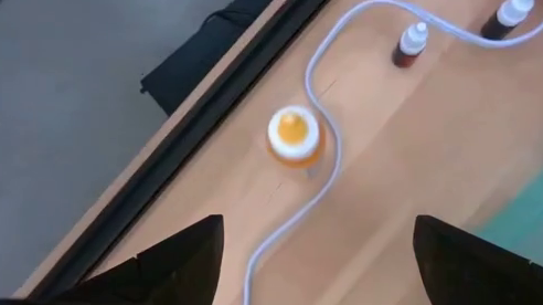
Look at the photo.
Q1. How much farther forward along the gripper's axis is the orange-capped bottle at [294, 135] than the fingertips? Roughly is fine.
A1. 8 cm along the approach axis.

